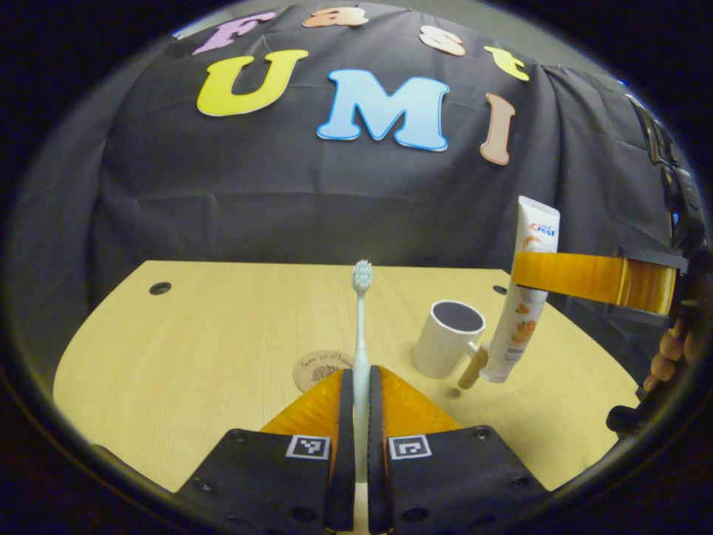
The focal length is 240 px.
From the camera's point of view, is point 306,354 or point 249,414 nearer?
point 249,414

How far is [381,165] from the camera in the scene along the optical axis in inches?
26.53

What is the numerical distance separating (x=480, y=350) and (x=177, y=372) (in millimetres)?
382

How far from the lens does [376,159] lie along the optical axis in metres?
0.664

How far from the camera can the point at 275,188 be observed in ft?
2.173

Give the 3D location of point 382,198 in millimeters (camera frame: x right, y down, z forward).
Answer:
(82, -248, 721)

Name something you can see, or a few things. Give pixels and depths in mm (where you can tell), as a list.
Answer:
- round wooden coaster (316, 366): 277 mm
- toothpaste tube (526, 298)
- white cup (446, 348): 260 mm
- pale toothbrush (361, 312)
- light wooden table (212, 349): 279 mm

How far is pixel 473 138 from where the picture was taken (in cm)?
63.7

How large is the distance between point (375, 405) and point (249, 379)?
0.223 m

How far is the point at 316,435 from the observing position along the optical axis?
6.9 centimetres

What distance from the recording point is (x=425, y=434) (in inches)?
2.47

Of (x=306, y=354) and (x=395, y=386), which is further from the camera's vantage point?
(x=306, y=354)

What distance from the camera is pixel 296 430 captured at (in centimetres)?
7.1

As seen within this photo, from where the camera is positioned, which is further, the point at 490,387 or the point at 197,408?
the point at 490,387

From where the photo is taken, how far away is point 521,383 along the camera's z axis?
0.878ft

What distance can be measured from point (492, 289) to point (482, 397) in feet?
1.355

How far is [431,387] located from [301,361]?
17.7cm

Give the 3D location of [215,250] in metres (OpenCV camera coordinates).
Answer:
(-0.480, -0.069, 0.710)
